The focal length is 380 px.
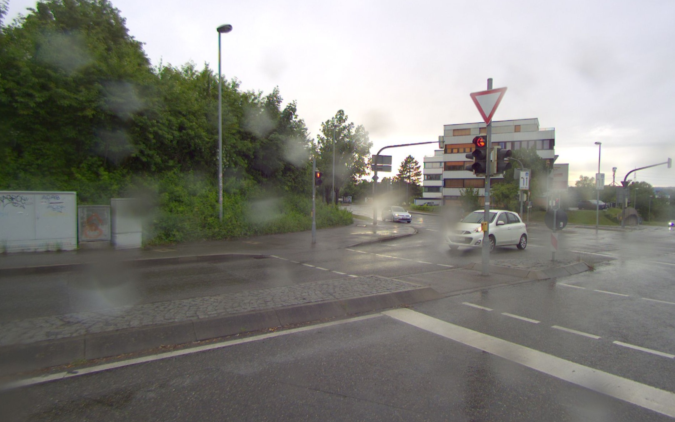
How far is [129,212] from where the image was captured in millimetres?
11553

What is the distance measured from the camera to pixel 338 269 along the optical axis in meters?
8.72

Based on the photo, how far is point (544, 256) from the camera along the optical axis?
1026 centimetres

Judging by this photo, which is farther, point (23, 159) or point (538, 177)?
point (538, 177)

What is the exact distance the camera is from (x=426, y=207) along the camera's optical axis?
74718 mm

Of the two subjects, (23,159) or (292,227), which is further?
(292,227)

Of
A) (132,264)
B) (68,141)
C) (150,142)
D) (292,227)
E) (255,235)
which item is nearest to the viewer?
(132,264)

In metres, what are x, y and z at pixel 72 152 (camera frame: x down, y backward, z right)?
(-2.01, -13.62, -9.40)

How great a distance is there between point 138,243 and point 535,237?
1166 cm

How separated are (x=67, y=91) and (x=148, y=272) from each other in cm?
628

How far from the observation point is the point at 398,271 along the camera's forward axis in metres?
8.57

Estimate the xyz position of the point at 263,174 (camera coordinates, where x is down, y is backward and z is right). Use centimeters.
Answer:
(-217, -2349, -455)

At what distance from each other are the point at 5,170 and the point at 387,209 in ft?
92.2

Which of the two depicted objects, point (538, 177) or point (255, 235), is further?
point (538, 177)

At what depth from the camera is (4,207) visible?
979 centimetres

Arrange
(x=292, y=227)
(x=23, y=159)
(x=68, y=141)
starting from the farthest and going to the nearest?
(x=292, y=227)
(x=68, y=141)
(x=23, y=159)

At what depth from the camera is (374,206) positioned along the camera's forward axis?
96.5ft

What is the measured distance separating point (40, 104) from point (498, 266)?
14.7m

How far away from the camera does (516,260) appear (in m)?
9.55

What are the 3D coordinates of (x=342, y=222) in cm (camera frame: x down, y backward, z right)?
(72, -2486, 35)

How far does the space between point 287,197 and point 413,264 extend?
48.4ft

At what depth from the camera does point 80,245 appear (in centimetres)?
1072

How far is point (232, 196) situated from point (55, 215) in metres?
8.34
